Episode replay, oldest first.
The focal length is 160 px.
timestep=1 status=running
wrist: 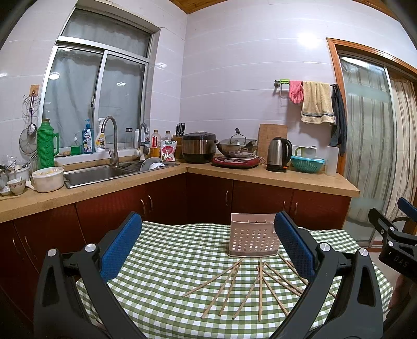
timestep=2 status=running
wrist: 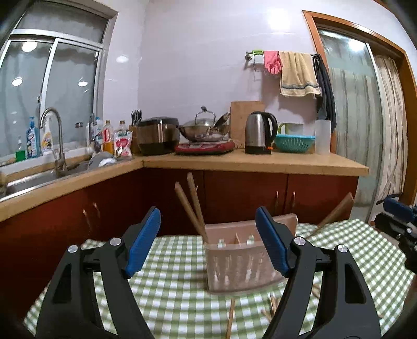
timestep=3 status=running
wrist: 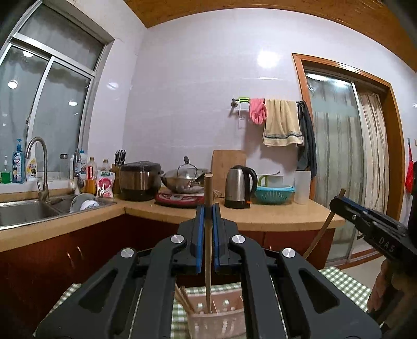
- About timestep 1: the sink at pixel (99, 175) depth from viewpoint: 81.0 centimeters
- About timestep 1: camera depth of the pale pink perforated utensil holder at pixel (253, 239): 47.6 centimeters
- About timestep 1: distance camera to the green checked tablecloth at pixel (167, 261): 46.0 centimeters
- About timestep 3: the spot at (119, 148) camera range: 142.8 centimeters
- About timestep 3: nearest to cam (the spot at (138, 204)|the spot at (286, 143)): the spot at (138, 204)
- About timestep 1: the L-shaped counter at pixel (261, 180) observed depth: 87.5 centimeters
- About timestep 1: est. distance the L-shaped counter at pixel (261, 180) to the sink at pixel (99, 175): 95.8 centimeters
